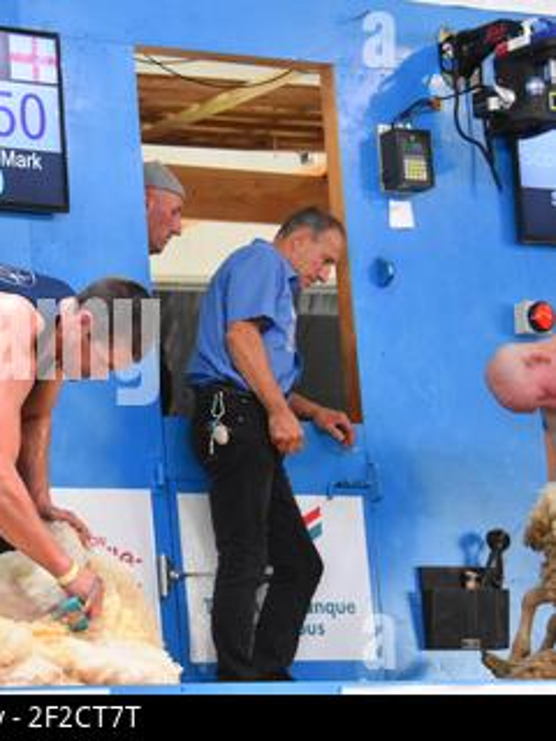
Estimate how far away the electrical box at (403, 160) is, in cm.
771.1
